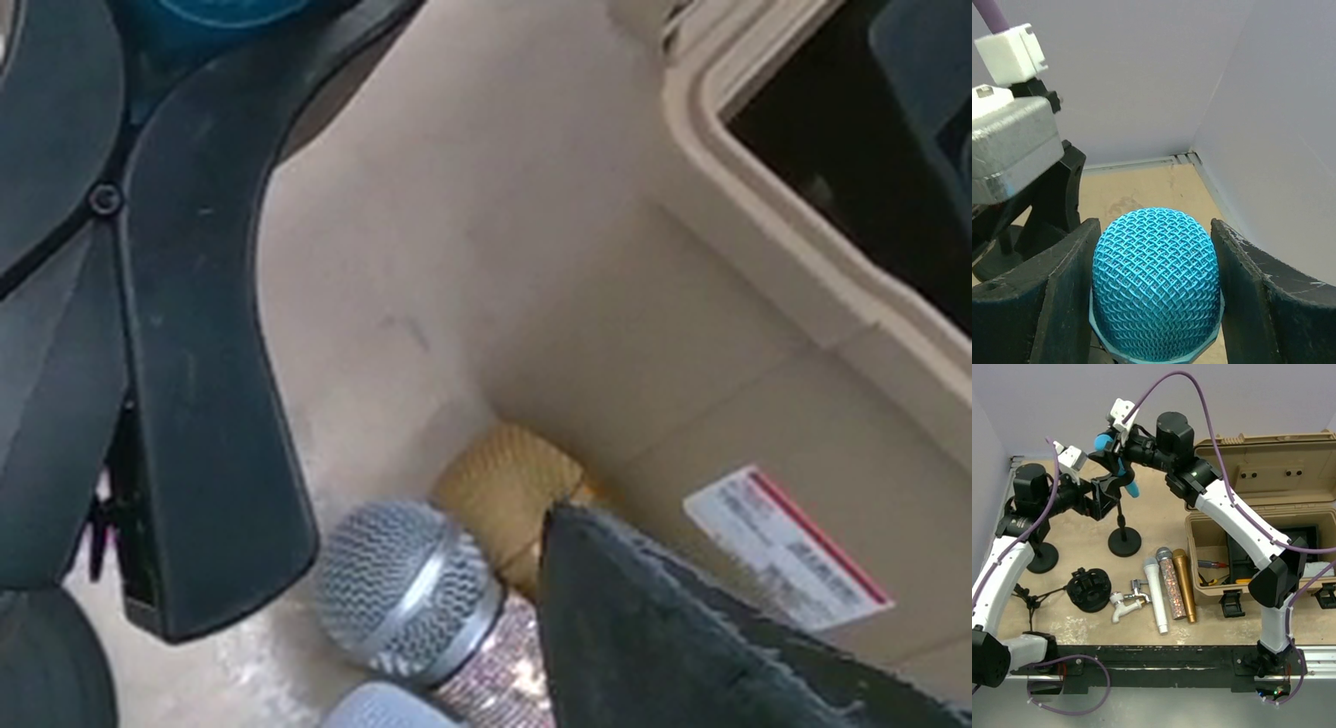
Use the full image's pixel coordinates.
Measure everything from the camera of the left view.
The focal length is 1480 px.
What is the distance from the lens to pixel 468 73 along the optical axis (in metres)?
0.571

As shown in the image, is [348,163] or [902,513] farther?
[348,163]

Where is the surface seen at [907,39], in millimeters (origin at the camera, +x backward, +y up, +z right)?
(-553, 115, 145)

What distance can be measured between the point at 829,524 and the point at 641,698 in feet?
1.062

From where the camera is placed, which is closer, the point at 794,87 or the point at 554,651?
the point at 554,651

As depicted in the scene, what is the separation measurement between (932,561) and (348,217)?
0.717ft

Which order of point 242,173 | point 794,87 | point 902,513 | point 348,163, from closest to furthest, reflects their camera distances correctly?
point 242,173
point 902,513
point 794,87
point 348,163

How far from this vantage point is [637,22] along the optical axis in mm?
341

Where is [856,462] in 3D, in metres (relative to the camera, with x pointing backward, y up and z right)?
(-0.406, -0.024, 0.092)

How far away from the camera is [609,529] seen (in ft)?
0.450

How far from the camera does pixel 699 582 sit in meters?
0.125

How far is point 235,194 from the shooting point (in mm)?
126

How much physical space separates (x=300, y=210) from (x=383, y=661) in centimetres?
16.6

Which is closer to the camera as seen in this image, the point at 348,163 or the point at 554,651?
the point at 554,651

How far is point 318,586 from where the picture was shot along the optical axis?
43.7cm

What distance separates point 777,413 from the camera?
413 millimetres

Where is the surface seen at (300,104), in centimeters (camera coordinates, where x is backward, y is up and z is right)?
(-13.1, 2.3, -1.7)

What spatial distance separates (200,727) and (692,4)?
0.241 meters

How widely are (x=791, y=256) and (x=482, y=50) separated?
9.89 inches

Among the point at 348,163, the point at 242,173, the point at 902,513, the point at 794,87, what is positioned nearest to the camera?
the point at 242,173

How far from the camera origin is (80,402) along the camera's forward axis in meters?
0.120

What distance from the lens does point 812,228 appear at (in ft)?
1.169

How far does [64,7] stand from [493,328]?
15.97 inches
